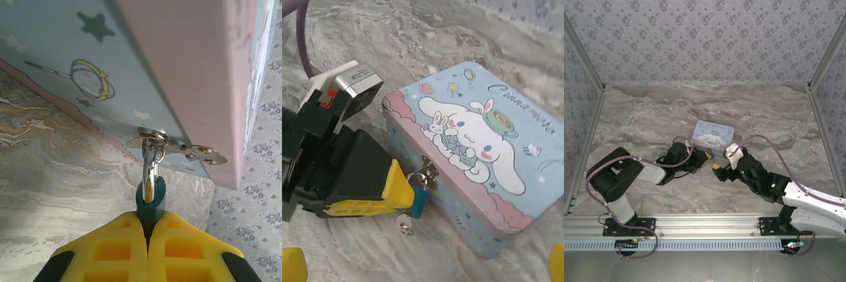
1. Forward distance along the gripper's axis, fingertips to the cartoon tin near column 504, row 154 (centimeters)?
13.2 centimetres.
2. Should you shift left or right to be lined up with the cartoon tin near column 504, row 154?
Right.
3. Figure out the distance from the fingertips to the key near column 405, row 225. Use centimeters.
14.3 centimetres.
